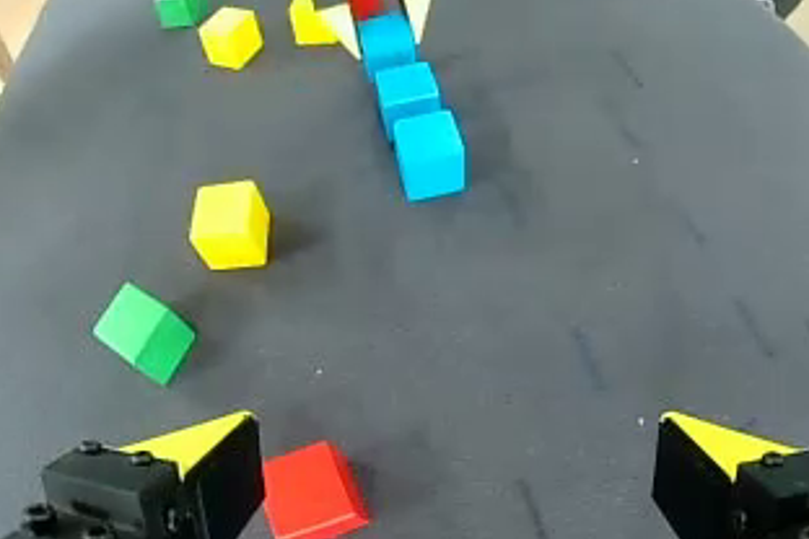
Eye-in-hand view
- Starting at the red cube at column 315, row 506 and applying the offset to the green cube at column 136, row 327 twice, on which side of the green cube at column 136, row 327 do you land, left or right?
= left
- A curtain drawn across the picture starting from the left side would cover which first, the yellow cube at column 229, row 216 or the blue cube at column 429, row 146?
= the yellow cube
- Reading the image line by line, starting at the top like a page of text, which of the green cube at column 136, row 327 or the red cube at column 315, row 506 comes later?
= the red cube
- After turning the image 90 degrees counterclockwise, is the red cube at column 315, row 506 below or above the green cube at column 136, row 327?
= above
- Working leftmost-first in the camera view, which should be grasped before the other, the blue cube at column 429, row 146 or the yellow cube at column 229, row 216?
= the yellow cube
